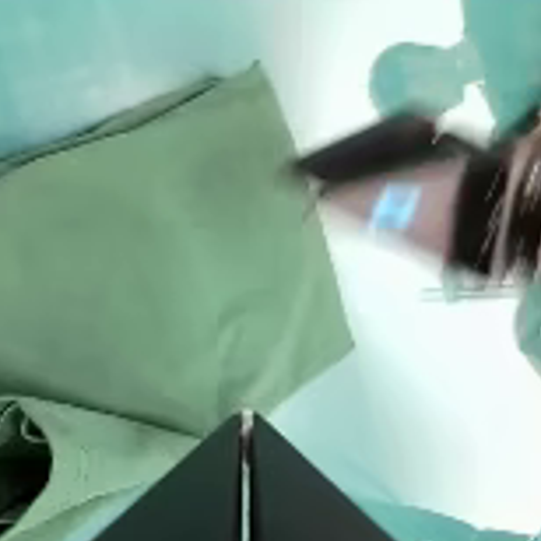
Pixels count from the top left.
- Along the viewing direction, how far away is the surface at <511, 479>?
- 73.6 centimeters
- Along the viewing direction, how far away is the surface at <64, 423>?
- 40.6 centimeters
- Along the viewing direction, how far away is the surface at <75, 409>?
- 42.4 centimeters
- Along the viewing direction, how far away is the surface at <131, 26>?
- 49.1 centimeters
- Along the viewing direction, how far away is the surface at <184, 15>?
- 51.9 centimeters
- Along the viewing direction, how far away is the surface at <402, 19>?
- 67.7 centimeters
